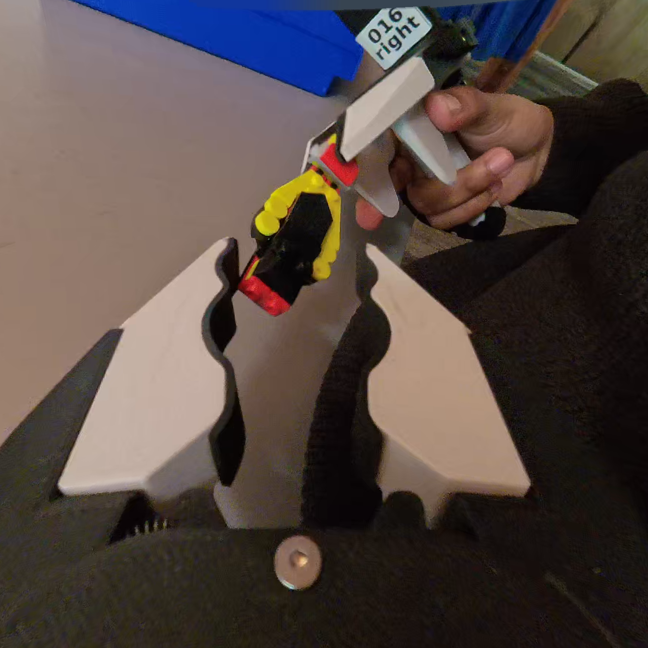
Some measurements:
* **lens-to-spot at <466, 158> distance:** 24.9 centimetres
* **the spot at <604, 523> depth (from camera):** 6.3 centimetres
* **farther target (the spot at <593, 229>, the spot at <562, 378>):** the spot at <593, 229>
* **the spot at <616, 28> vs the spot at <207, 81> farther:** the spot at <616, 28>
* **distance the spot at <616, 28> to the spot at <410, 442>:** 463.6 centimetres
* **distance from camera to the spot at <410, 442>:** 7.2 centimetres
